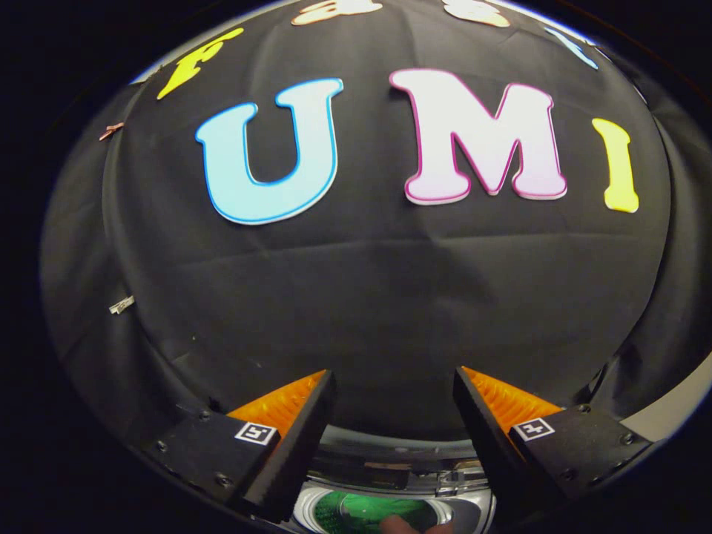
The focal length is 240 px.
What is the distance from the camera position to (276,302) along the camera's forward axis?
501 mm

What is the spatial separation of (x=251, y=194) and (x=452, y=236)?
1.278ft

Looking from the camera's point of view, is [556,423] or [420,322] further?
[420,322]

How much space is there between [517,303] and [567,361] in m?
0.41

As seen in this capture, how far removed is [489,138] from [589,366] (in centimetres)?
94.7

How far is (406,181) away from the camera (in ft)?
1.26

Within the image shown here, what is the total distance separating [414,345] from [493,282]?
0.778 ft

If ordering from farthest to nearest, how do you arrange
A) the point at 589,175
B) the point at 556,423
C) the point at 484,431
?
the point at 589,175 > the point at 484,431 > the point at 556,423

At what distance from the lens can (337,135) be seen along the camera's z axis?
367 mm

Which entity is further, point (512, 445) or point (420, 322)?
point (420, 322)

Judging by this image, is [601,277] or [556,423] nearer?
[556,423]

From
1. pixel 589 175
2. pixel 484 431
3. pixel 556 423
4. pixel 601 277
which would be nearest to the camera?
pixel 556 423

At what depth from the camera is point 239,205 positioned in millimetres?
431

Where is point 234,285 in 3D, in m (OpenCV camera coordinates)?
(-0.275, 0.045, 0.498)

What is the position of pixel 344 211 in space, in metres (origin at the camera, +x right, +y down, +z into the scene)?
(-0.022, -0.111, 0.417)

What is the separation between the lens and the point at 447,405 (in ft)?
1.91

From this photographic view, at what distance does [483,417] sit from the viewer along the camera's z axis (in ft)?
0.25

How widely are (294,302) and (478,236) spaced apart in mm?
394

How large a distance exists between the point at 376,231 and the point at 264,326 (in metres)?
0.36

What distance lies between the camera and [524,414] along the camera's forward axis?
68 mm

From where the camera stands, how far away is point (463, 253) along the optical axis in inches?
16.45

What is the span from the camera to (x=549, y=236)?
38.0 centimetres

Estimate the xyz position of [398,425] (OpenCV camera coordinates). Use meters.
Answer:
(0.118, 0.610, 0.644)
